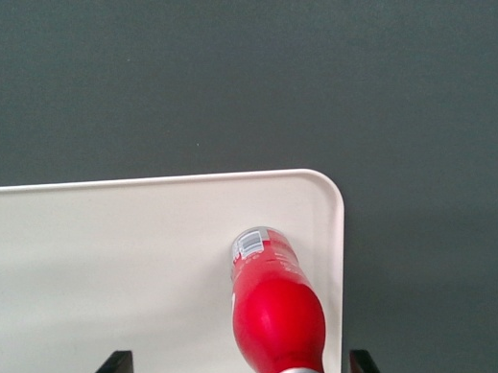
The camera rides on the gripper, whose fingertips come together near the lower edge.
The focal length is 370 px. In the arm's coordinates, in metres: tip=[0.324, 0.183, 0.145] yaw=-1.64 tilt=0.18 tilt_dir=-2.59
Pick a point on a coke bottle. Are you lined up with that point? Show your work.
Coke bottle: at (279, 332)
Going straight down, the gripper lands at: (233, 311)
Offset right in the picture ≈ 0.020 m
Offset up in the picture ≈ 0.003 m
Picture right, in the arm's axes = (cos(yaw), sin(yaw)) = (cos(-1.64), sin(-1.64)) = (-0.069, -0.998)
Picture up, in the arm's axes = (-sin(yaw), cos(yaw)) = (0.998, -0.069)
Move = offset right × picture right + offset up × picture up = 0.020 × (-0.069, -0.998) + 0.003 × (0.998, -0.069) = (0.002, -0.020) m
Goal = tip + move = (0.324, 0.183) + (0.002, -0.020) = (0.326, 0.163) m
Distance to move = √(0.002² + (-0.020)²) = 0.02010 m
Lined up (within 0.02 m)? 0.02010 ≥ 0.02, so no
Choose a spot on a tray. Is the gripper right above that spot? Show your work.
Tray: at (93, 289)
Going straight down, the gripper lands at: (233, 311)
Offset right in the picture ≈ -0.109 m
Offset up in the picture ≈ -0.029 m (measured parallel to the ground, though from here the point appears above the landing spot)
Picture right, in the arm's axes = (cos(yaw), sin(yaw)) = (cos(-1.64), sin(-1.64)) = (-0.069, -0.998)
Picture up, in the arm's axes = (-sin(yaw), cos(yaw)) = (0.998, -0.069)
Move = offset right × picture right + offset up × picture up = -0.109 × (-0.069, -0.998) + (-0.029) × (0.998, -0.069) = (-0.021, 0.111) m
Goal = tip + move = (0.324, 0.183) + (-0.021, 0.111) = (0.303, 0.294) m
Distance to move = √((-0.021)² + 0.111²) = 0.113 m
Lined up (within 0.02 m)? 0.113 ≥ 0.02, so no
